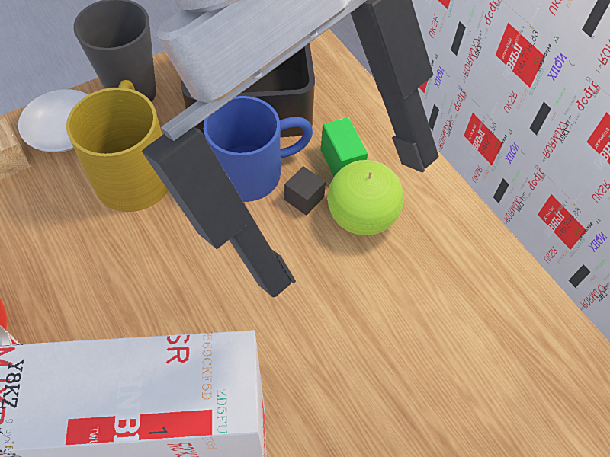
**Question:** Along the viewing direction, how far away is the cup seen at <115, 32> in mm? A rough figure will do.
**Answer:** Roughly 679 millimetres

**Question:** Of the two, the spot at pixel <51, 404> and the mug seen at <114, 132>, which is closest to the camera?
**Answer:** The spot at pixel <51, 404>

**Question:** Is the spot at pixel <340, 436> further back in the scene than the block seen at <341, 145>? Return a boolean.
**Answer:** False

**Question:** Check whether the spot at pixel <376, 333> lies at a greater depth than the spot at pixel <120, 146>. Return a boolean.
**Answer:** False

